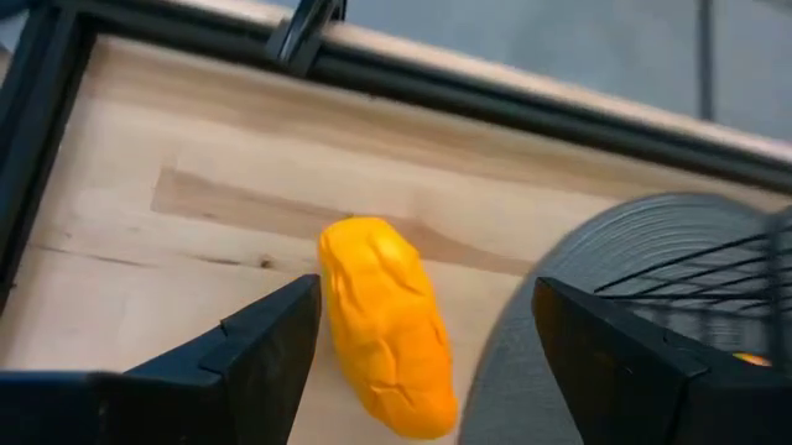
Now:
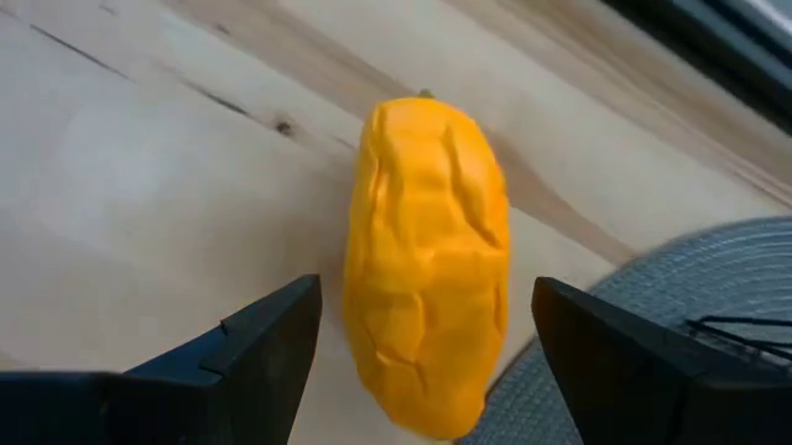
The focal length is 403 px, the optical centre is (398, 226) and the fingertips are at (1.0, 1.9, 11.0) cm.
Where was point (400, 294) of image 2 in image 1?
[371, 342]
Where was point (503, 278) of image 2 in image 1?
[433, 313]
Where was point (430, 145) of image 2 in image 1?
[360, 247]
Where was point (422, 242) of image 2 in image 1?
[374, 307]
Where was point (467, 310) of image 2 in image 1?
[417, 340]
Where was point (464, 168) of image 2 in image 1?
[385, 254]
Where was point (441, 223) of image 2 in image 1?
[381, 292]
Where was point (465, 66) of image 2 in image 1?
[372, 183]
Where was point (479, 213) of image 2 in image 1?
[403, 278]
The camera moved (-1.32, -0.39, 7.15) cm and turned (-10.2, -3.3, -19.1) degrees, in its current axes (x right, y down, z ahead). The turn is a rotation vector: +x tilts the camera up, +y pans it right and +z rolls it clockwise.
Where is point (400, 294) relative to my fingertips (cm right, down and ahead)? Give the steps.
Match in image 1: (371, 342)
Lens distortion: small
Without the rotation = (371, 342) rotated by (10.2, 3.3, 19.1) degrees = (371, 258)
Disparity in y = 258 − 294 = -36 px
Pixels from centre = 258 − 226 = 32 px
Depth = (focal length × move down − pixels from centre × move ahead) / disparity = (403 × (-0.39) − 32 × 7.15) / (-36) = (-157.17 − 228.8) / (-36) = -385.97 / (-36) = 10.7 cm
Right of the camera = (x − centre x) × depth / focal length = (400 − 398) × 10.7 / 403 = 0.1 cm
Down from the camera = (y − centre y) × depth / focal length = (294 − 226) × 10.7 / 403 = 1.8 cm
Offset = (right, down, depth) − fingertips = (0.1, 1.8, 10.7) − (1.0, 1.9, 11.0) = (-0.9, -0.1, -0.3) cm
Between the fingers? yes
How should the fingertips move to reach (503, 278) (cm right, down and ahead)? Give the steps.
Match in image 1: (433, 313)
Lens distortion: small
Without the rotation = (433, 313) rotated by (10.2, 3.3, 19.1) degrees = (437, 252)
Disparity in x = 437 − 503 = -66 px
Pixels from centre = 437 − 398 = 39 px
Depth = (focal length × move right − pixels from centre × move ahead) / disparity = (403 × (-1.32) − 39 × 7.15) / (-66) = (-531.96 − 278.85) / (-66) = -810.81 / (-66) = 12.3 cm
Right of the camera = (x − centre x) × depth / focal length = (503 − 398) × 12.3 / 403 = 3.2 cm
Down from the camera = (y − centre y) × depth / focal length = (278 − 226) × 12.3 / 403 = 1.6 cm
Offset = (right, down, depth) − fingertips = (3.2, 1.6, 12.3) − (1.0, 1.9, 11.0) = (2.2, -0.3, 1.3) cm
Between the fingers? maybe
